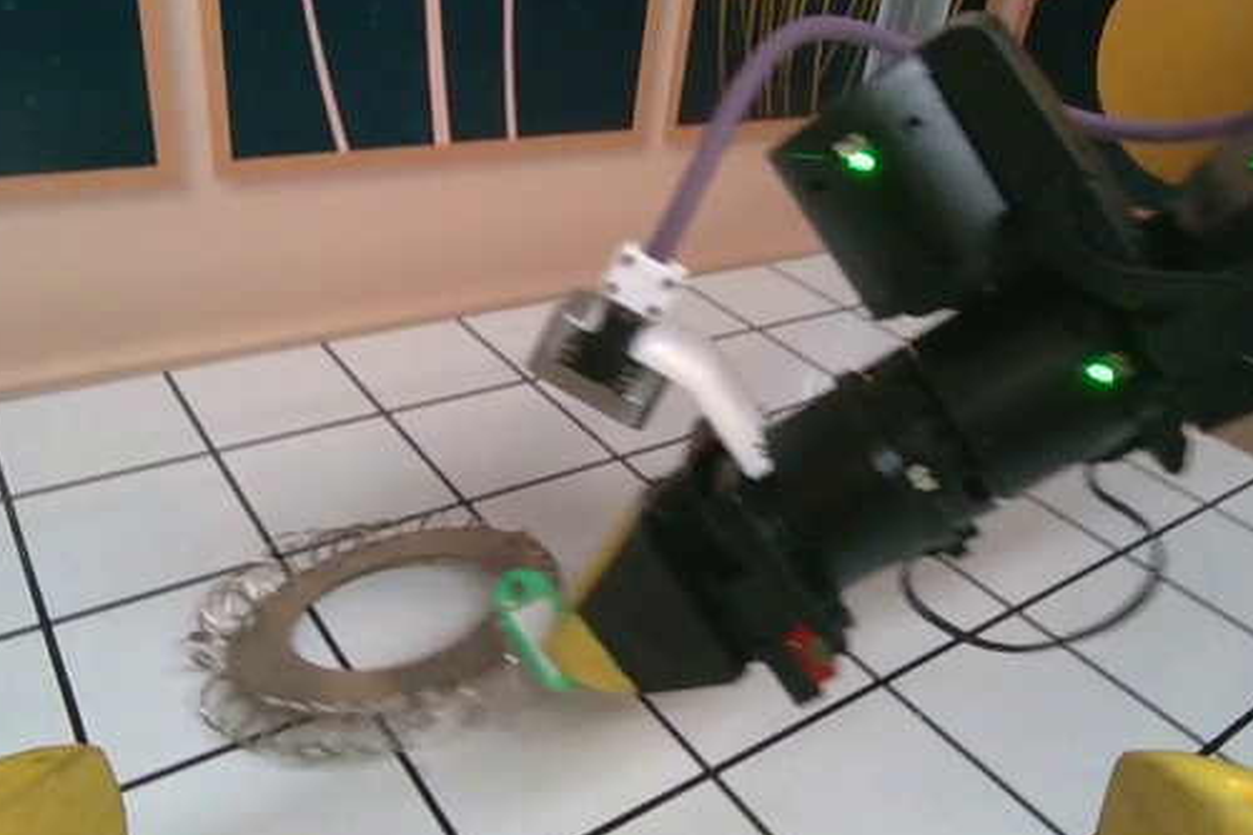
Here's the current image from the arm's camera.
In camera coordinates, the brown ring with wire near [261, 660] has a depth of 0.406 meters.
